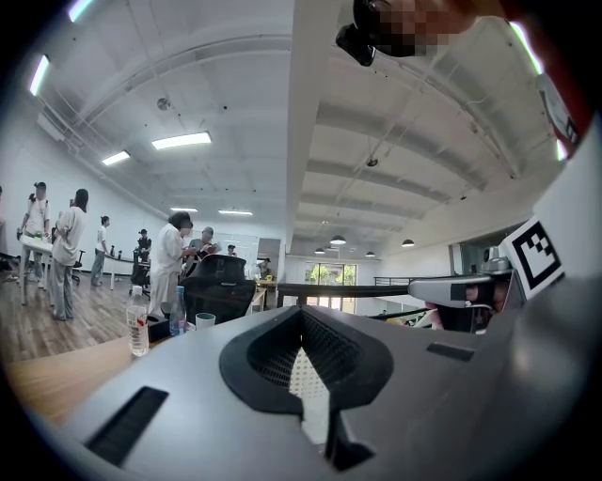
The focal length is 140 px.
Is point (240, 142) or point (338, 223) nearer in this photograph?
point (240, 142)

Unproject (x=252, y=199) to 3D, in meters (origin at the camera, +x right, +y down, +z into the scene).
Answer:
(-1.771, -1.454, 5.095)

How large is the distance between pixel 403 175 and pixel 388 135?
1.711 m

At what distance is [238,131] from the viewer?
7.721ft

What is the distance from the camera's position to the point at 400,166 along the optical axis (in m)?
2.964

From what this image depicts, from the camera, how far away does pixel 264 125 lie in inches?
88.52

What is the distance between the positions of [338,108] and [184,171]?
171.10 inches

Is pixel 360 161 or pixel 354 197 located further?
pixel 354 197

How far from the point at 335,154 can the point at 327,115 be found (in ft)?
3.469

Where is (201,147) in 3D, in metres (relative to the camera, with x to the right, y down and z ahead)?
(-2.290, -2.141, 2.593)

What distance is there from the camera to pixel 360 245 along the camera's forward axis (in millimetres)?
6676

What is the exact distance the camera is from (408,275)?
198.08 inches

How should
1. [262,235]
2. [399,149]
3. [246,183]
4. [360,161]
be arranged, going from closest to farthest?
1. [399,149]
2. [360,161]
3. [246,183]
4. [262,235]

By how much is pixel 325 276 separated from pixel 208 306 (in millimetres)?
6037

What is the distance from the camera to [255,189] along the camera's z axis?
14.641ft

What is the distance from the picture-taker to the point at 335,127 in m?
2.015

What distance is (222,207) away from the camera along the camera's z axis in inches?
213.06
